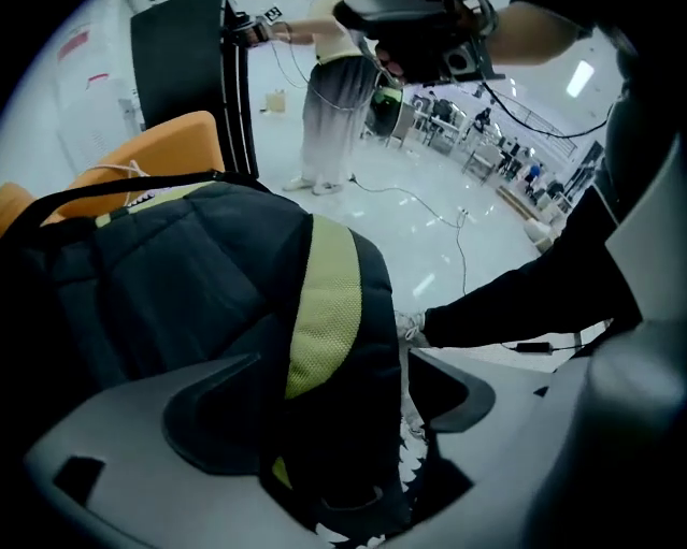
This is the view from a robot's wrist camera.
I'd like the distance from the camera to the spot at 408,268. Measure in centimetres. The depth is 92.5 centimetres.
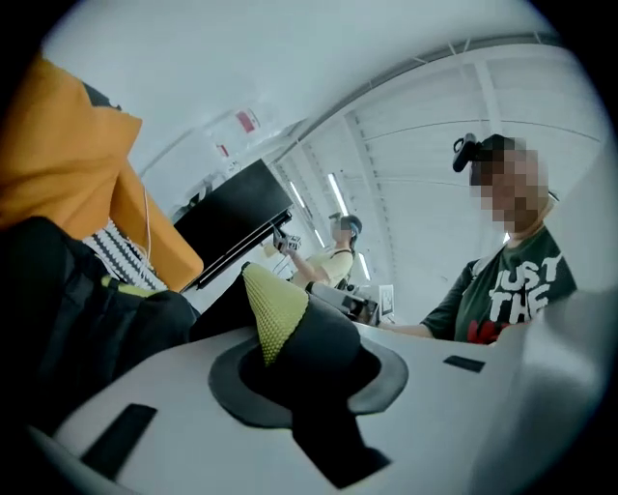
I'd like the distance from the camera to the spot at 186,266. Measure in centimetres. The depth is 42.0 centimetres.
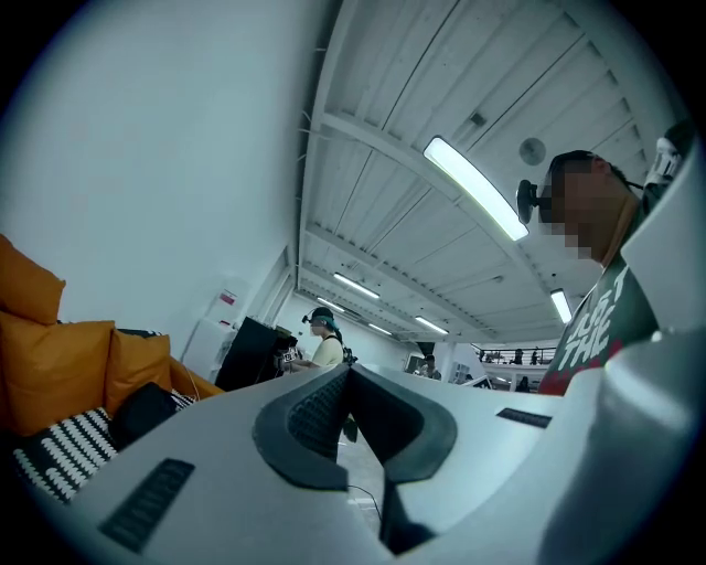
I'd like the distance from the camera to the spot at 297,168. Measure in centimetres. The depth is 163.0 centimetres.
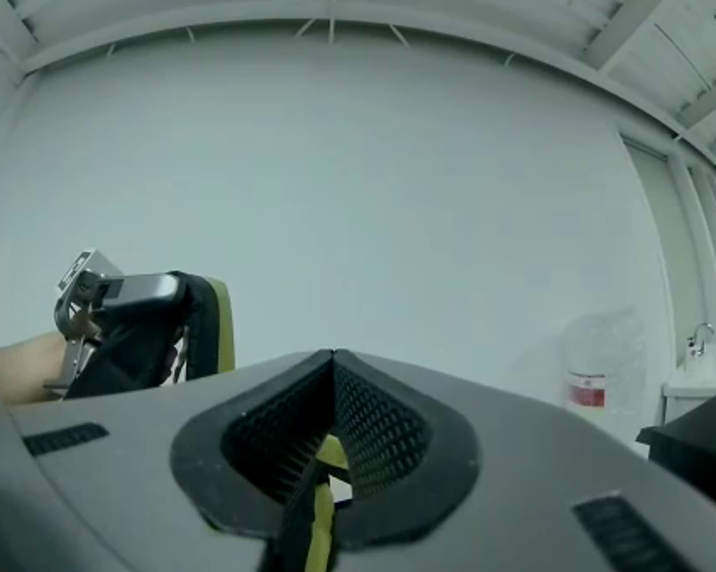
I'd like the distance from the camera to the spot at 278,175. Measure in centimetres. The depth is 73.1 centimetres.
